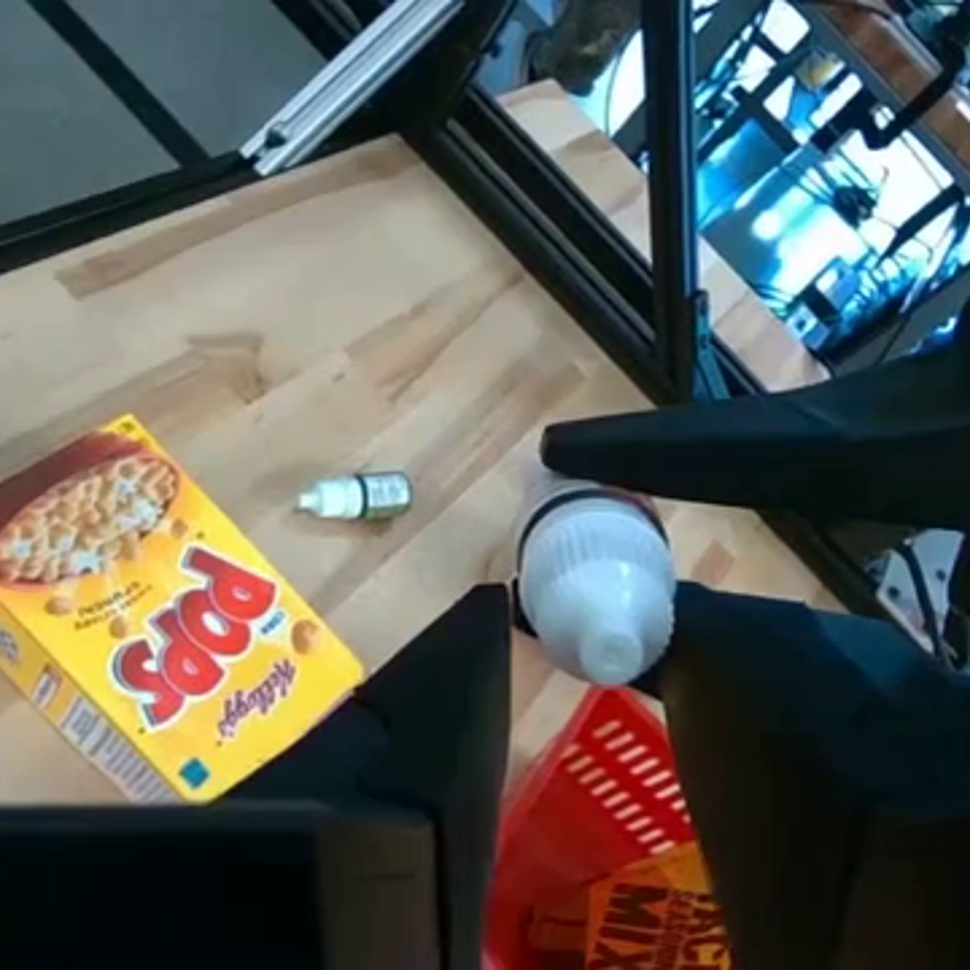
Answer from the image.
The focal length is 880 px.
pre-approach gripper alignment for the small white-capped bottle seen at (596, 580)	left by 0.2cm and up by 1.4cm
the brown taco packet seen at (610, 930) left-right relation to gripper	right
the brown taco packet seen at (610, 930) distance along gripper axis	12.8cm
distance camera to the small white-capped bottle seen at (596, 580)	9.0cm
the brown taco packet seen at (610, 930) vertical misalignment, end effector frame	down by 19.3cm
